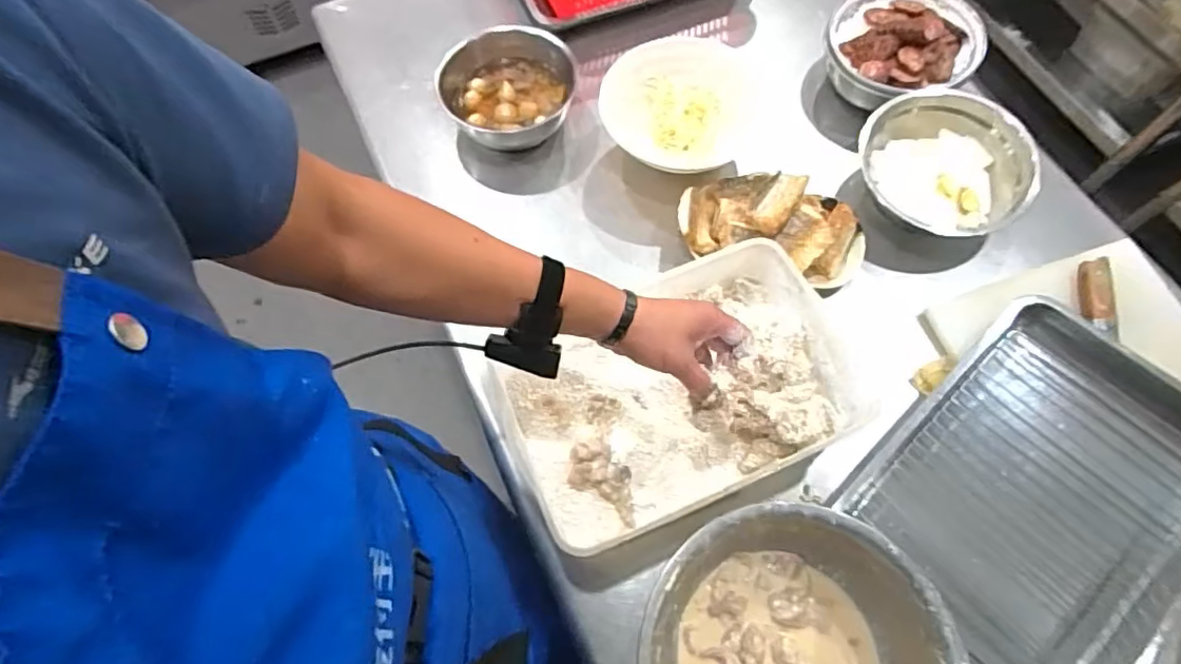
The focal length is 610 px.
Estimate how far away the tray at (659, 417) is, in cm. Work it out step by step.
Endpoints: (518, 461), (825, 315)
Real span ≈ 38.0 cm
Span in pixels = √((825 − 518)² + (461 − 315)²) = 340 px
Depth = focal length × real span / span in pixels = 610 × 38.0 / 340 = 68.2 cm
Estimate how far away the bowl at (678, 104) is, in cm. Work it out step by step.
Endpoints: (597, 103), (759, 102)
Real span ≈ 23.1 cm
Span in pixels = √((759 − 597)² + (103 − 102)²) = 162 px
Depth = focal length × real span / span in pixels = 610 × 23.1 / 162 = 87.0 cm
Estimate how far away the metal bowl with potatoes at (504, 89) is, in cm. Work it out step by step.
Endpoints: (434, 86), (575, 86)
Real span ≈ 20.3 cm
Span in pixels = 575 − 434 = 141 px
Depth = focal length × real span / span in pixels = 610 × 20.3 / 141 = 87.8 cm
